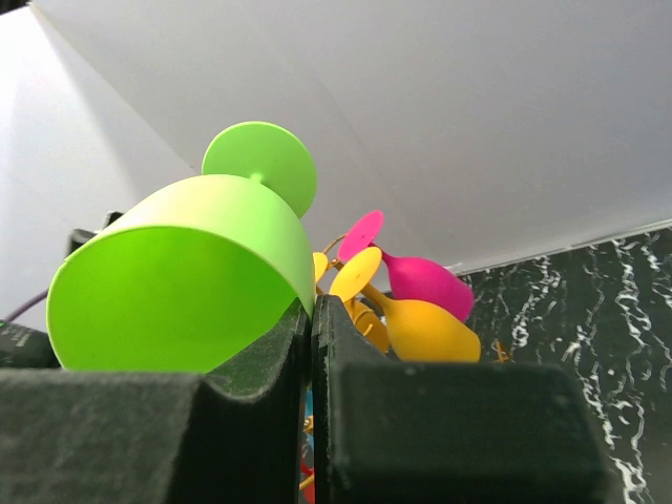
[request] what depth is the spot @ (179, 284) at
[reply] 16.1cm.
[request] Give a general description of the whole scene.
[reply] A black gripper is in the foreground, with a lime-green scoop-like object at its jaws. Behind it are pink and yellow-orange spoon-like objects with flat round ends, next to a dark marbled surface. A plain pale grey-white surface fills the background.
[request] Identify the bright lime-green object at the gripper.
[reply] It looks like a plastic spoon or scoop with a deep rounded bowl and a flat round disc.
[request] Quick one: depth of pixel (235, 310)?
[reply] 16.9cm.
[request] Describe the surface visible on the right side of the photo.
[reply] It is a dark, marble-patterned surface with white veins.
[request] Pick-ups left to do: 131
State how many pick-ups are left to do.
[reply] There are 131 pick-ups left to do.
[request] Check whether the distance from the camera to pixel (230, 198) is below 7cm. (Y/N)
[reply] N.
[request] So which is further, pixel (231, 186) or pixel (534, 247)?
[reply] Pixel (534, 247).
